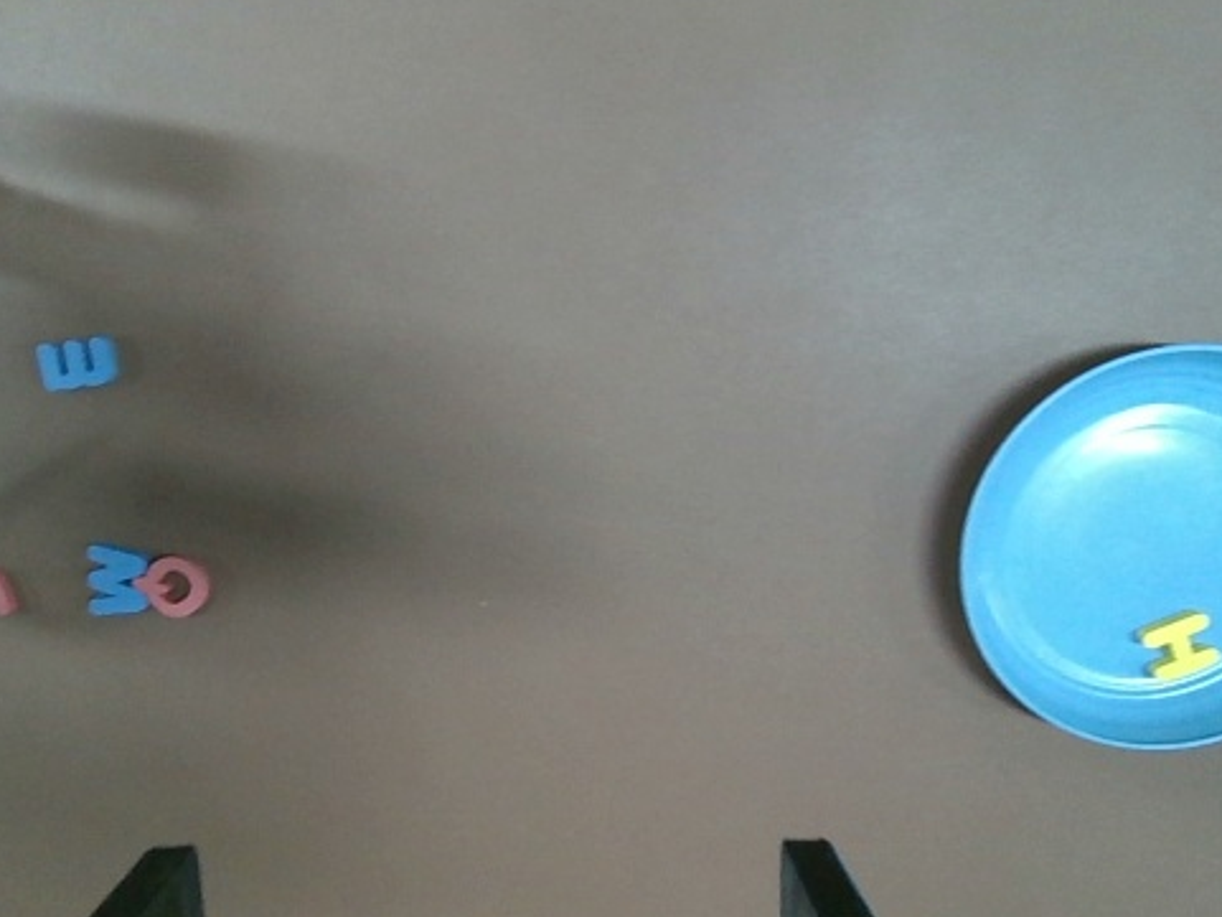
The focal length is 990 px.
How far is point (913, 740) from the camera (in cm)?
51.2
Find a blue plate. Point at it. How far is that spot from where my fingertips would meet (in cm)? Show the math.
Where the fingertips would meet: pixel (494, 857), depth ≈ 16.4 cm
Blue plate: pixel (1167, 539), depth ≈ 47.7 cm
Ahead = object depth − fingertip depth = 47.7 − 16.4 = 31.3 cm
Right of the fingertips ≈ 30.8 cm
Down from the fingertips ≈ -4.0 cm
Total distance = √(ahead² + right² + down²) = √(31.3² + 30.8² + (-4.0)²) = 44.1 cm
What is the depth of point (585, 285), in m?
0.48
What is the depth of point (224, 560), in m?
0.52
